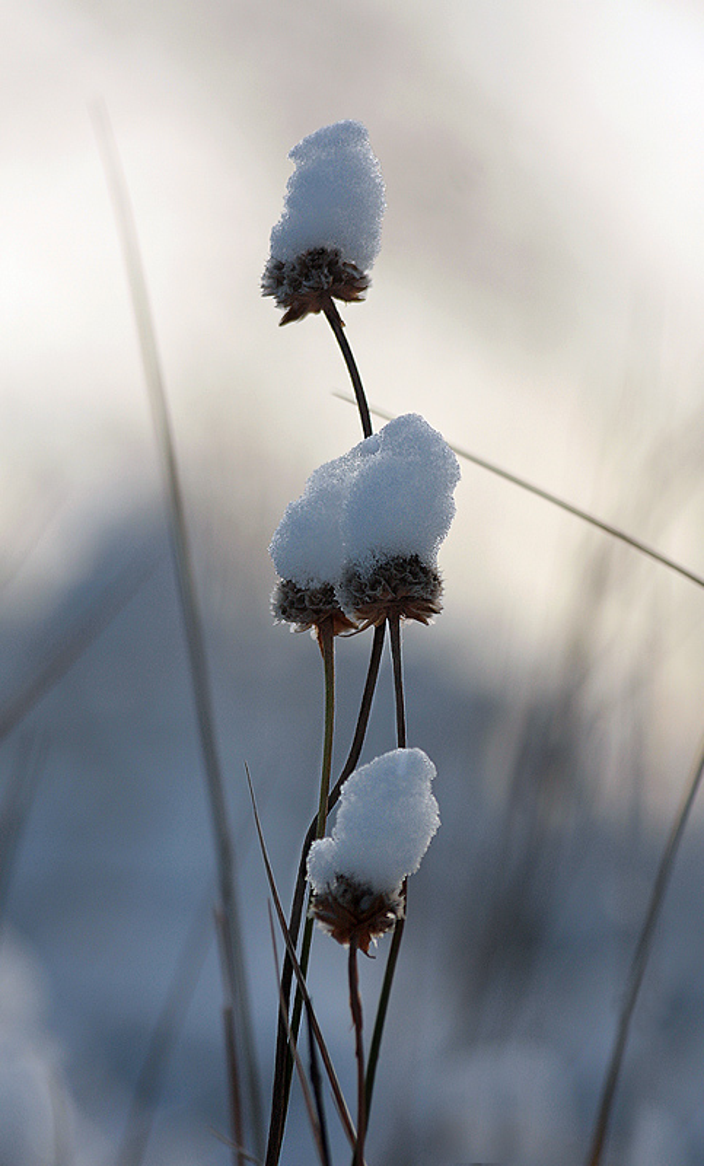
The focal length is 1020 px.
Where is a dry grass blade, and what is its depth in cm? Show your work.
Location: (303, 981)
Endpoints: (245, 765), (353, 1147)
Span in the image = √((353 - 245)² + (1147 - 765)²) = 397 px
Physical span ≈ 5.2 cm
Distance = focal length × physical span / span in the image = 1020 × 5.2 / 397 = 13.4 cm
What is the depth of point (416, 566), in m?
0.152
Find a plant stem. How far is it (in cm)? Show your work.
Location: (404, 892)
Endpoints: (369, 1111), (395, 612)
Span in the image = √((395 - 369)² + (1111 - 612)²) = 500 px
Physical span ≈ 6.9 cm
Distance = focal length × physical span / span in the image = 1020 × 6.9 / 500 = 14.1 cm
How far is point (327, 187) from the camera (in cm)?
17.3
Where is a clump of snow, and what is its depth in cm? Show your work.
Location: (370, 506)
Endpoints: (277, 569), (451, 451)
Span in the image = √((451 - 277)² + (569 - 451)²) = 210 px
Physical span ≈ 3.3 cm
Distance = focal length × physical span / span in the image = 1020 × 3.3 / 210 = 16.0 cm
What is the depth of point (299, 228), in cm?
17.2
